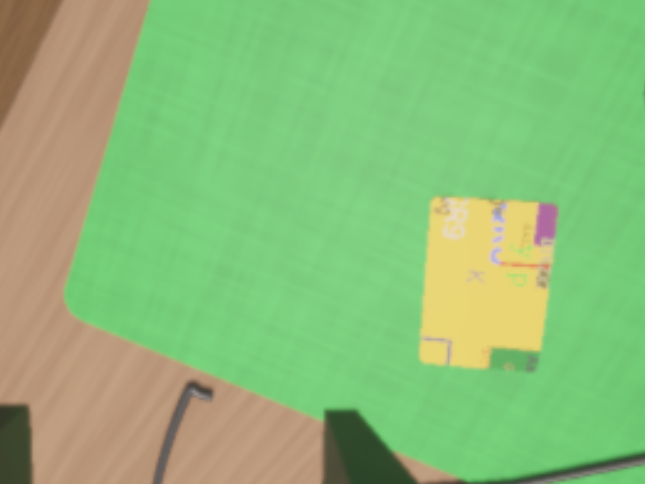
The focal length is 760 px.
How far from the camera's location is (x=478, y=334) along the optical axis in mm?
373

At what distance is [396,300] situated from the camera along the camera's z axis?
0.37m

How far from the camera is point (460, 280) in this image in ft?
1.19

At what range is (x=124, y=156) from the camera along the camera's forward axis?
0.35 metres

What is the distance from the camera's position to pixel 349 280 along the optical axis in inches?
14.48

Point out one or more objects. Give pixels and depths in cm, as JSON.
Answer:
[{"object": "card", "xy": [488, 282], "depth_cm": 36.1}]

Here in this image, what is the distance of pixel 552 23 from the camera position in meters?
0.31
